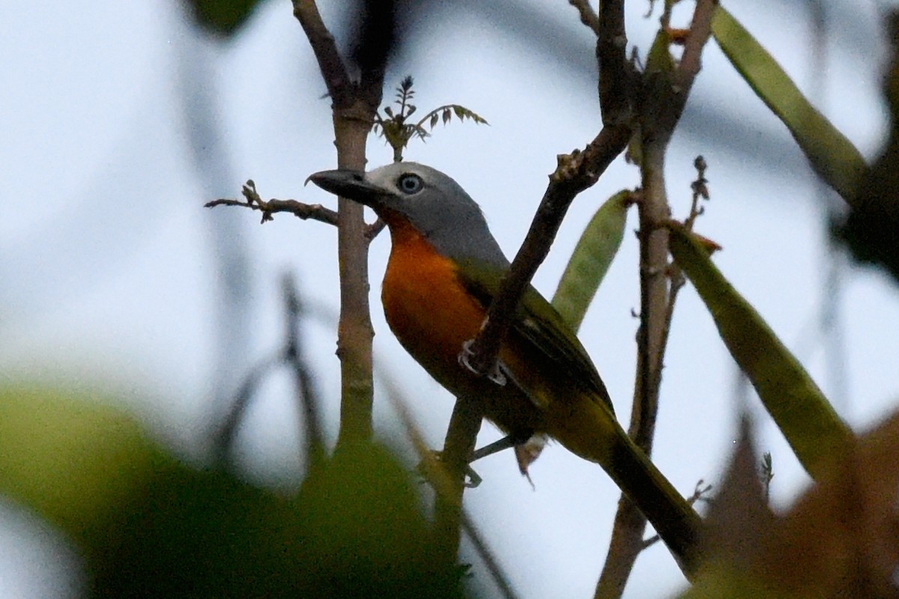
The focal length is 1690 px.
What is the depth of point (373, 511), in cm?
23.3
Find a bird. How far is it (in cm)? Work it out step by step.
Location: (529, 352)
Endpoints: (349, 169), (697, 561)
Apparent size = √((697 - 349)² + (561 - 169)²) = 524 px
Real size ≈ 18.0 cm
Depth = focal length × real size / apparent size = 1690 × 18.0 / 524 = 58.1 cm
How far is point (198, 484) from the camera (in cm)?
23.1
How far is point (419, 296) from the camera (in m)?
0.58
